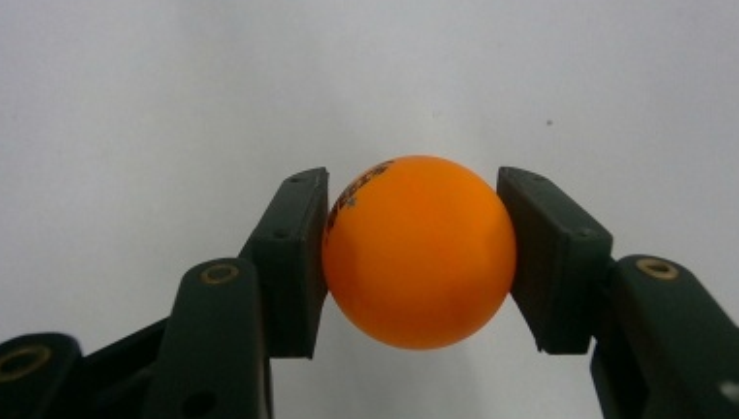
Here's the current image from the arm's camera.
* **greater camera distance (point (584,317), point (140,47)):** point (140,47)
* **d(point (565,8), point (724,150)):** 93 millimetres
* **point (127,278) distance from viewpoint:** 206 millimetres
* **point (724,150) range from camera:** 177 millimetres
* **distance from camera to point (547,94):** 186 millimetres
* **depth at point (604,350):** 73 millimetres
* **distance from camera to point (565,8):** 186 millimetres
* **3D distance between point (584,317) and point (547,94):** 135 millimetres
